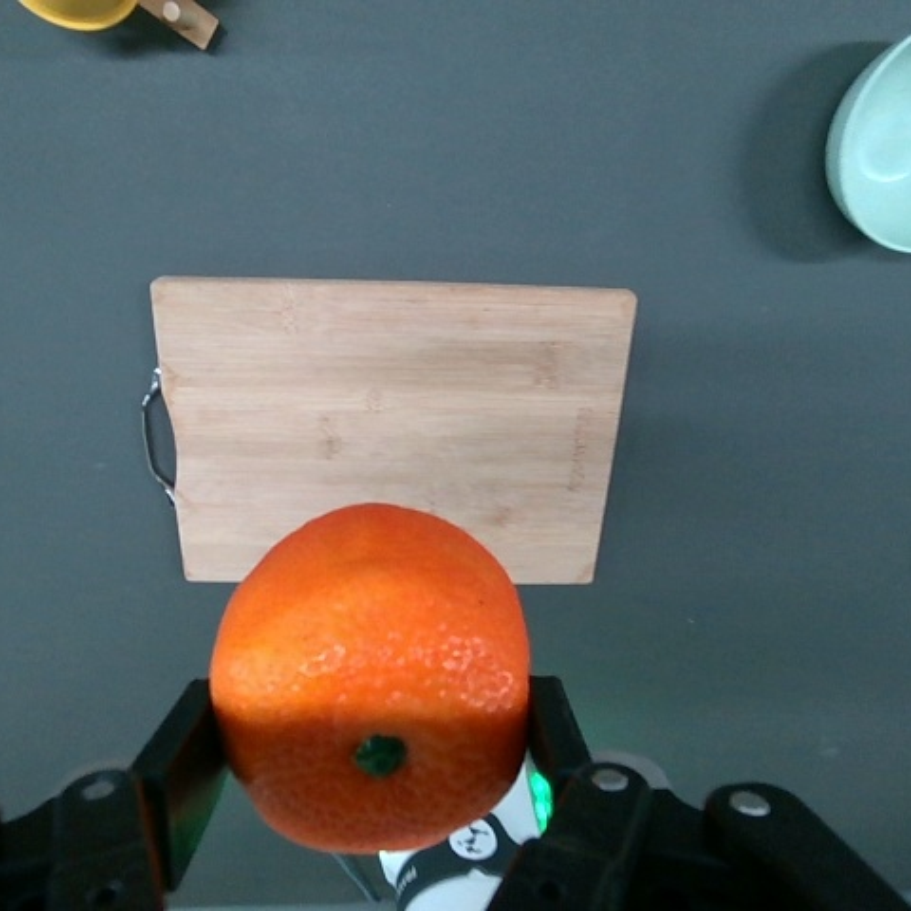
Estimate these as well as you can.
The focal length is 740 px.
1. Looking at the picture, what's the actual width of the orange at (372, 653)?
about 0.061 metres
